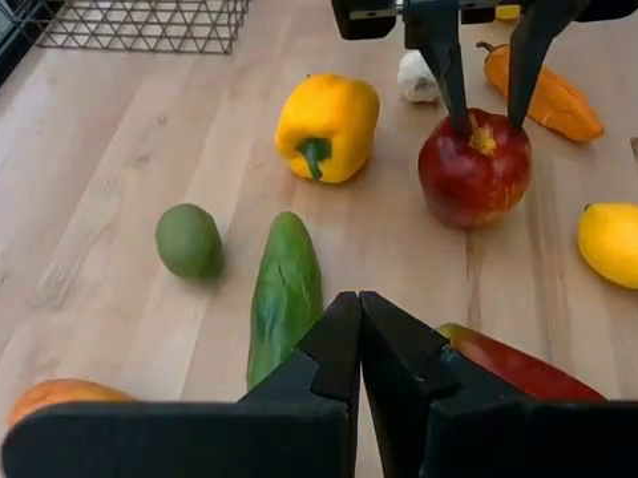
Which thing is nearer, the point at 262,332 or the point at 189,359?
the point at 262,332

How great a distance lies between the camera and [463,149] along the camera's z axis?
0.277 m

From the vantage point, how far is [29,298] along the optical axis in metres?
0.328

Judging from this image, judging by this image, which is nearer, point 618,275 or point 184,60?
point 618,275

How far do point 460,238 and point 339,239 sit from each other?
93 millimetres

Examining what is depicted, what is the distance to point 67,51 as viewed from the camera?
48.9 cm

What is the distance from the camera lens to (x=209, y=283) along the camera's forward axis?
0.326 meters

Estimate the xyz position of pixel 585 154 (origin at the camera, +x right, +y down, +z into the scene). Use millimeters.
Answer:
(228, -72, 368)

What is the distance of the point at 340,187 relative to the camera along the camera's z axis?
1.195 feet

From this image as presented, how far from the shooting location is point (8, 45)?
1.549ft

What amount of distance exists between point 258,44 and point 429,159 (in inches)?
11.05

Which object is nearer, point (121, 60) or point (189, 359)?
point (189, 359)

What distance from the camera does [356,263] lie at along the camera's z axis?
1.073ft

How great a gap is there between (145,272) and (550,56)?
0.438 m

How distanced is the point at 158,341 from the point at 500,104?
0.361 metres

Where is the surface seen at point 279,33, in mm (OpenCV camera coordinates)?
(-44, -230, 482)

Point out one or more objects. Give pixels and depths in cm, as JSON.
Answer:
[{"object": "cucumber", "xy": [283, 287], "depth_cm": 27.7}]

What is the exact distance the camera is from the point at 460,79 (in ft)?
0.844
